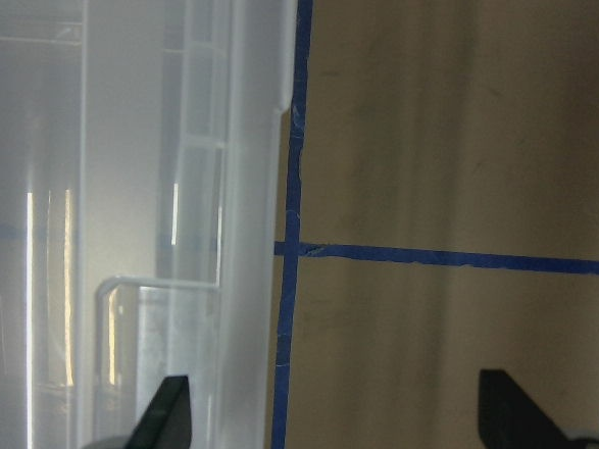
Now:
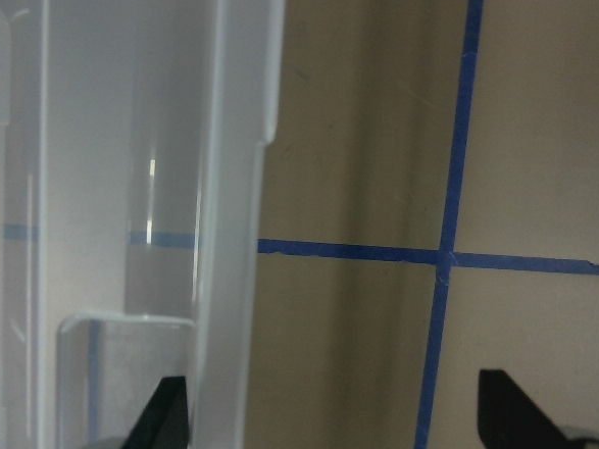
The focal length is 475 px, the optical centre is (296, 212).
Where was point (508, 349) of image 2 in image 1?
out of view
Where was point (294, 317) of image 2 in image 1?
[480, 329]
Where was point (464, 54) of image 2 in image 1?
out of view
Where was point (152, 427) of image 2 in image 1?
on the gripper
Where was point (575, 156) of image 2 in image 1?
out of view
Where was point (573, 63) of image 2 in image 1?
out of view
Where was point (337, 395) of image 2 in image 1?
hidden
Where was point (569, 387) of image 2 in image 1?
out of view
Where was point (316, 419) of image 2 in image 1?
hidden
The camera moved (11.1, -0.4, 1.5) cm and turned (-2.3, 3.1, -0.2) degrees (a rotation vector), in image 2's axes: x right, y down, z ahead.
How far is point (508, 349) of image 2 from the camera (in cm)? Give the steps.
In image 1: out of view, so can't triangulate
Depth by eye ≈ 33.6 cm
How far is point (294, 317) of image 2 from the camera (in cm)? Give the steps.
In image 1: (480, 329)
Lens distortion: small
With the camera's turn undone = (480, 329) rotated by (2.3, -3.1, 0.2) degrees = (449, 308)
Parallax in x = 449 - 294 = 155 px
Pixels from centre = 449 - 296 = 153 px
Depth = (focal length · move right - pixels from centre · move ahead) / parallax = (475 · 11.1 - 153 · 1.5) / 155 = (5272.5 - 229.5) / 155 = 5043 / 155 = 32.5 cm
